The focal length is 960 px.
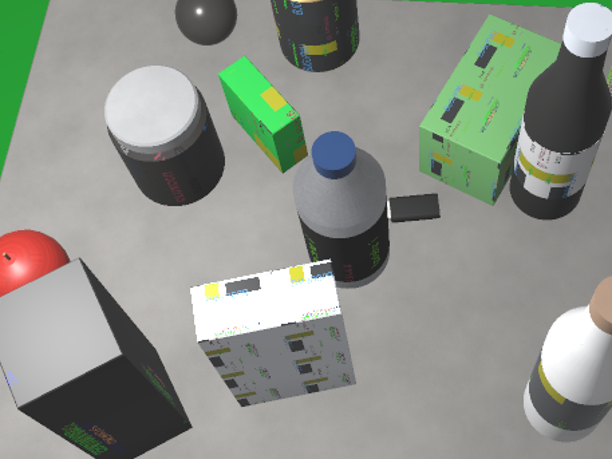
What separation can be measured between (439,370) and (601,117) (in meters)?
0.232

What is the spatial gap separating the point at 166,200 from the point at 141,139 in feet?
0.293

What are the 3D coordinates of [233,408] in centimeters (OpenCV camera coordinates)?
(-5.7, 14.2, 75.9)

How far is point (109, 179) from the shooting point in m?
0.856

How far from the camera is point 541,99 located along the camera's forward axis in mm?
668

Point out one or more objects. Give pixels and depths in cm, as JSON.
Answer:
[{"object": "ball", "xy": [205, 14], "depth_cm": 85.8}, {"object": "box", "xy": [484, 110], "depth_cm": 75.8}, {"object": "plug", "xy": [413, 208], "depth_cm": 80.5}]

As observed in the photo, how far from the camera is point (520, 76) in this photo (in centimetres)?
76.7

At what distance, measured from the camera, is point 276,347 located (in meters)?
0.641

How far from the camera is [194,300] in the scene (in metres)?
0.617

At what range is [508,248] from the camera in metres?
0.791

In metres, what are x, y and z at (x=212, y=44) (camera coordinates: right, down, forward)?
(-0.086, -0.170, 0.887)

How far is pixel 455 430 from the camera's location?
734mm

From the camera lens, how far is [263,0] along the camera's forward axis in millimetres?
920
